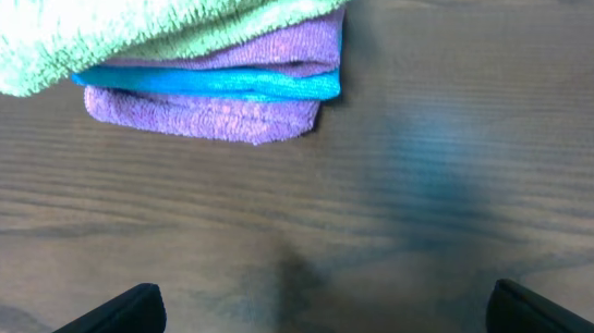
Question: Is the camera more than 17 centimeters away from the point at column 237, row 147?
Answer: Yep.

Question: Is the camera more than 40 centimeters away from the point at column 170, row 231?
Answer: Nope.

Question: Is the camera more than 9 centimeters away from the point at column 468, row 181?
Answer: Yep.

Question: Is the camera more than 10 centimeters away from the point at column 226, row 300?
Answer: Yep.

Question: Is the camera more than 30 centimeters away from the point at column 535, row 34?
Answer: Nope.

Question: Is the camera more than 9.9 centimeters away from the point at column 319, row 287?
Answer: Yep.

